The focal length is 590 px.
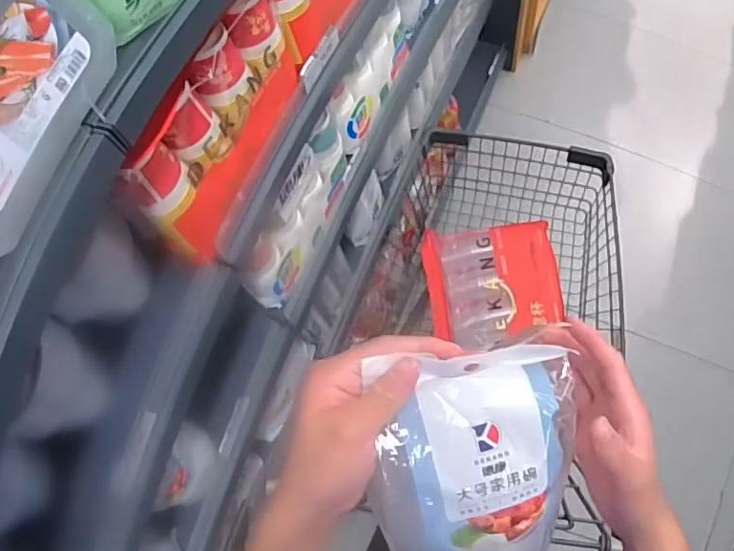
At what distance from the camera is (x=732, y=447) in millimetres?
1511

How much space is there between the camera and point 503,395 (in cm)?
36.0

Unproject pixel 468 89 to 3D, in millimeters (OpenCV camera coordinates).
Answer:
(310, -600, 1806)

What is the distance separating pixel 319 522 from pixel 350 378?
0.326 ft

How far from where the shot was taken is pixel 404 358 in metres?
0.353

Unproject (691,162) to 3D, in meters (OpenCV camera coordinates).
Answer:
(1.117, -0.426, 1.819)

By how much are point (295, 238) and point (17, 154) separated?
58.4 cm

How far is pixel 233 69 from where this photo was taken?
0.628m

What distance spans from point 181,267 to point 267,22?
0.314m

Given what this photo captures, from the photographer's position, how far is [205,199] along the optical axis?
26.12 inches

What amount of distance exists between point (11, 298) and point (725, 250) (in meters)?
1.962

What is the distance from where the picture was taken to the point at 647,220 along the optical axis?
179.8 centimetres

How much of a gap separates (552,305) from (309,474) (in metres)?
0.923

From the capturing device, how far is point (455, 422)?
35.5 centimetres

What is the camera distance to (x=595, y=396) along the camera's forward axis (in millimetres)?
419

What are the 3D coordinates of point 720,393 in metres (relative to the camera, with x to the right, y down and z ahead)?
(1.099, 0.351, 1.572)

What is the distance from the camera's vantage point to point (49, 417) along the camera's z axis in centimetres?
59.5
